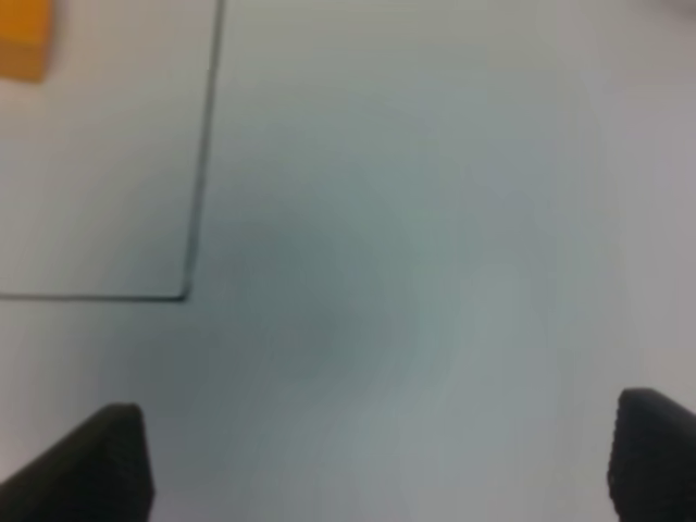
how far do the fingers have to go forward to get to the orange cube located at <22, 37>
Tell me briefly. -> 19.1 cm or so.
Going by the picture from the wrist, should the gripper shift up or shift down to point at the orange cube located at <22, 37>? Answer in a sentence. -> Head up to aim at the orange cube located at <22, 37>.
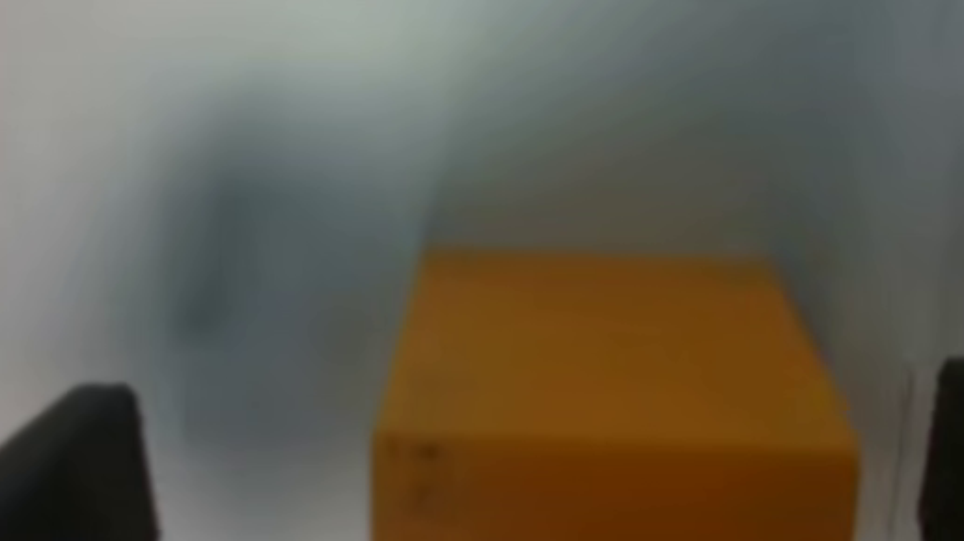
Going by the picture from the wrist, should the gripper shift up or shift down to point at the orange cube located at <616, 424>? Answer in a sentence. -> Head up to aim at the orange cube located at <616, 424>.
